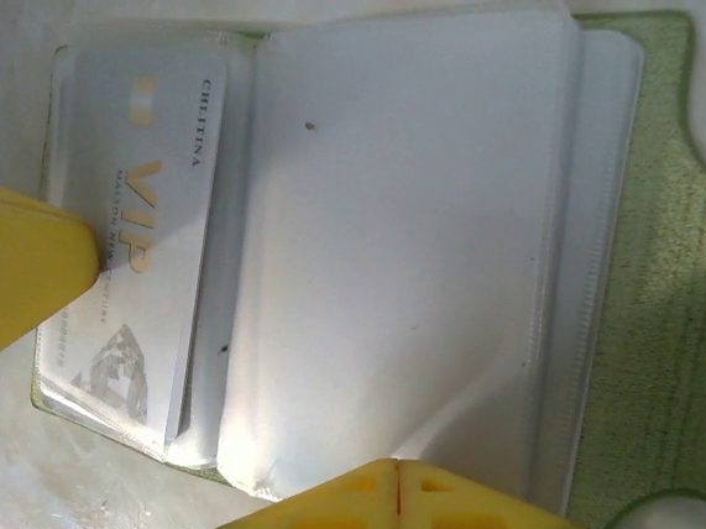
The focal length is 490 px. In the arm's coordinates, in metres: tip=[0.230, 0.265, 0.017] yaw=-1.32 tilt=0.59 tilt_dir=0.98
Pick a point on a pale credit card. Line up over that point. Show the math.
Pale credit card: pixel (136, 110)
Going straight down, the gripper lands at: (409, 476)
Error right in the picture ~ -0.066 m
Error up in the picture ~ 0.080 m
Picture right, in the arm's axes = (cos(yaw), sin(yaw)) = (cos(-1.32), sin(-1.32)) = (0.248, -0.969)
Picture up, in the arm's axes = (-sin(yaw), cos(yaw)) = (0.969, 0.248)
Move = error right * picture right + error up * picture up = -0.066 * (0.248, -0.969) + 0.080 * (0.969, 0.248) = (0.061, 0.084) m
Target = tip + move = (0.230, 0.265) + (0.061, 0.084) = (0.291, 0.349) m
Length of the move = sqrt(0.061**2 + 0.084**2) = 0.104 m
Lined up to begin with (within 0.02 m)? 0.104 >= 0.02, so no
